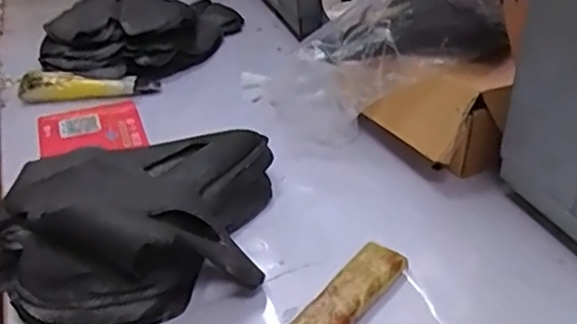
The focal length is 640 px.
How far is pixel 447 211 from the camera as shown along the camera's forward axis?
0.62 m

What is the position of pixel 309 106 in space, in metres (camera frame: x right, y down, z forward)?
(0.025, -0.067, 0.779)

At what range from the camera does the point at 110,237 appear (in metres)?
0.47

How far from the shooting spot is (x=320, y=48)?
668mm

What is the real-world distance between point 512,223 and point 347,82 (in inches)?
9.06

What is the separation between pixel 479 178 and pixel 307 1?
0.38m

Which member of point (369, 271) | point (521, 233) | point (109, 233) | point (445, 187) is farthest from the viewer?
point (445, 187)

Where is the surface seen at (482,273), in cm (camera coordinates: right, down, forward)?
(16.4, 9.5, 54.5)

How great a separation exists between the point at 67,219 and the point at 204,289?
12.7 cm

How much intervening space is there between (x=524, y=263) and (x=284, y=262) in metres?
0.21

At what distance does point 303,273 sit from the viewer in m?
0.54

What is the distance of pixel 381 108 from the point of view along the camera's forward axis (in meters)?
0.69

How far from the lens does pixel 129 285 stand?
48.0 cm

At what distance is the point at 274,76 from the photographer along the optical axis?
840 mm

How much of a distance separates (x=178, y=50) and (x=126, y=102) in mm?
109

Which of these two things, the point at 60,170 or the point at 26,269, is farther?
the point at 60,170

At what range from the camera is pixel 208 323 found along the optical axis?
0.50 m

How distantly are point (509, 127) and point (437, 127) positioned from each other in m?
0.07

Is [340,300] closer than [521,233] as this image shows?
Yes

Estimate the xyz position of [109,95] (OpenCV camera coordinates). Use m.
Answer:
(-0.231, -0.086, 0.813)

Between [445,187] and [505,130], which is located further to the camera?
[445,187]

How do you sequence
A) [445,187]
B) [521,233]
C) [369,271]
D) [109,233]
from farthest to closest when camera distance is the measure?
[445,187] → [521,233] → [369,271] → [109,233]

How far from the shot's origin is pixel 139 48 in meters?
0.84
